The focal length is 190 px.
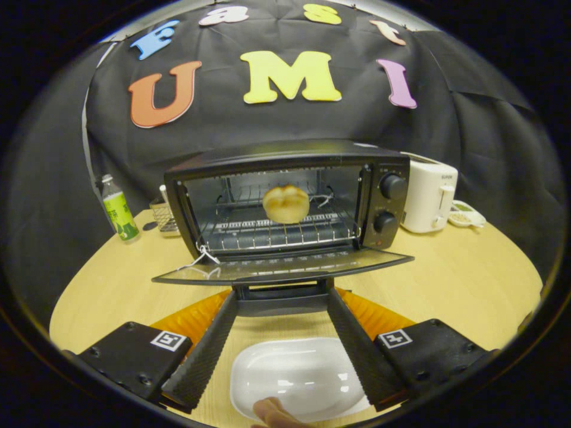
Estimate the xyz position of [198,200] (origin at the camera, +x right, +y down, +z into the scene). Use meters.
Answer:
(-0.129, -0.024, 0.268)

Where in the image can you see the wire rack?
(278, 235)

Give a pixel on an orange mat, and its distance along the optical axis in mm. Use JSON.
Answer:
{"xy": [194, 315], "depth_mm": 97}

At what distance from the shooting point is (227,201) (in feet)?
1.341

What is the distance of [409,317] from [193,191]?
0.355 m

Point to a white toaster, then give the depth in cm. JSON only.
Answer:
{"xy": [428, 196], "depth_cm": 29.9}

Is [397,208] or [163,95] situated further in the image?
[163,95]

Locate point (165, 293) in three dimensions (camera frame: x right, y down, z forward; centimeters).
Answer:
(-19.3, 14.6, 24.5)

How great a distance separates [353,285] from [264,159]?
0.229 m

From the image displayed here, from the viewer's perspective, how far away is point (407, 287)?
23.2cm

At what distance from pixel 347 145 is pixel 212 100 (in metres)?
0.512

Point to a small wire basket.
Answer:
(165, 217)

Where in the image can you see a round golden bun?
(285, 203)

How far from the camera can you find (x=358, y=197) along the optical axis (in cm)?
25.1

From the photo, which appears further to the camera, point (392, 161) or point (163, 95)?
point (163, 95)

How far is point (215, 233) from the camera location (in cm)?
31.5

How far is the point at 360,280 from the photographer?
0.260 metres

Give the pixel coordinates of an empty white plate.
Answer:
(295,374)

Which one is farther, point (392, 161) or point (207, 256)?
point (207, 256)

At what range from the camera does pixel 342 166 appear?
0.719ft

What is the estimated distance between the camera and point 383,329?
76mm

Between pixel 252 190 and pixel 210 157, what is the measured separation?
0.621ft

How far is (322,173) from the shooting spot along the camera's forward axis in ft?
1.366
